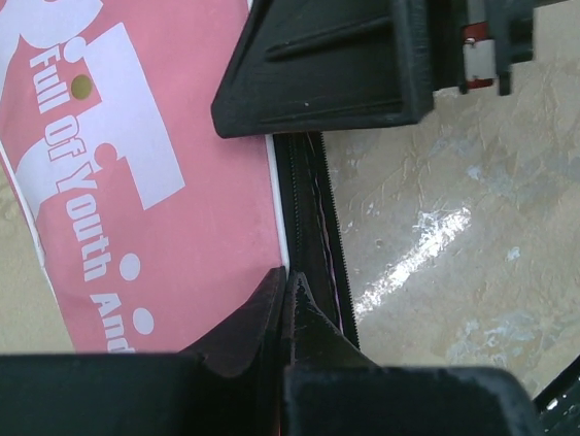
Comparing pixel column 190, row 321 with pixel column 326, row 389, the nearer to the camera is pixel column 326, row 389.
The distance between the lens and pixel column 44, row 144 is 0.191 m.
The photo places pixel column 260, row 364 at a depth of 0.073 m.
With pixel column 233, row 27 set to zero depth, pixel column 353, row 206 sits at 0.075 m.
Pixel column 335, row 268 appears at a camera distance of 0.203 m.
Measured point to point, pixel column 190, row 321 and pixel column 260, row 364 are 0.101 m apart.
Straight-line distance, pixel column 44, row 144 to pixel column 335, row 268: 0.150 m.
